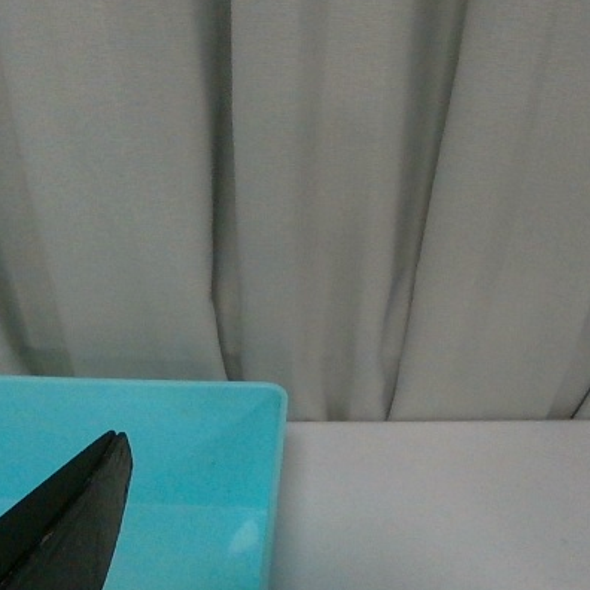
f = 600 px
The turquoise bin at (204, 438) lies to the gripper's left.
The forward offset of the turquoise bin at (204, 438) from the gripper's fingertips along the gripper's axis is 20.6 centimetres.
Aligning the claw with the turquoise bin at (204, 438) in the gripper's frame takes 7.2 centimetres to the left and 18.7 centimetres down.
